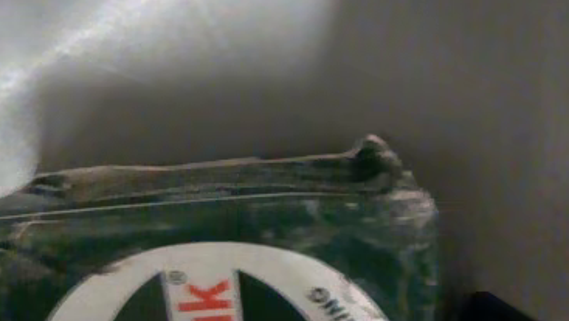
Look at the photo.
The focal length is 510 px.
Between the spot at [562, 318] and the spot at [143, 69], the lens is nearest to the spot at [143, 69].
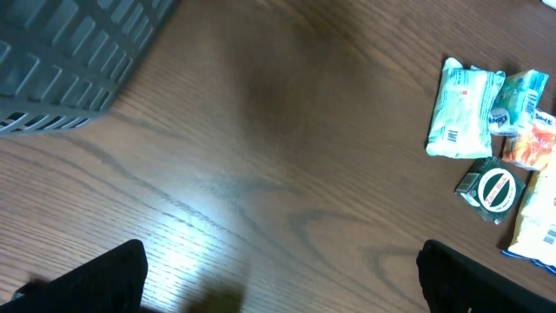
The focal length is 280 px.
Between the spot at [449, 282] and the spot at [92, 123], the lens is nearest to the spot at [449, 282].
